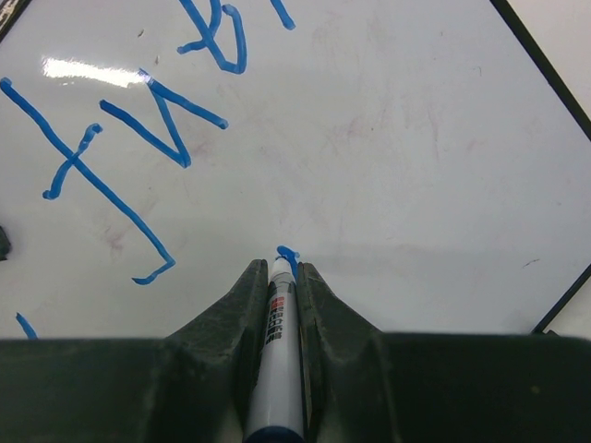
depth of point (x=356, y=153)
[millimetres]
175 millimetres
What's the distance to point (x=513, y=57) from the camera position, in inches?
7.1 inches
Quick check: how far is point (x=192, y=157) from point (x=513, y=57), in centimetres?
14.9 centimetres
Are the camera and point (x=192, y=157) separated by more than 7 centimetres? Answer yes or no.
yes
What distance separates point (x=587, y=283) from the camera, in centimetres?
24.0 centimetres
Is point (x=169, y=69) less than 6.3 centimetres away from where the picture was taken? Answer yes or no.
no
